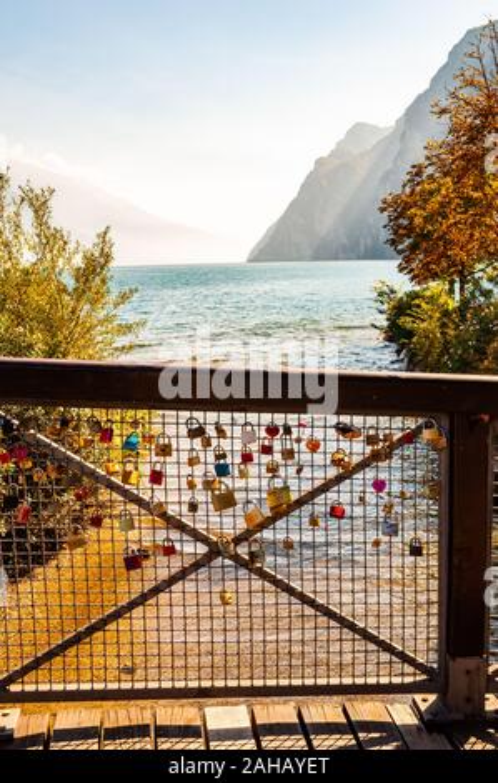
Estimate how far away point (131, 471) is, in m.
3.199
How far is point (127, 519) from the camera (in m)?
3.191
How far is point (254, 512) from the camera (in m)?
3.158
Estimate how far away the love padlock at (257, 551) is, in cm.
327.9
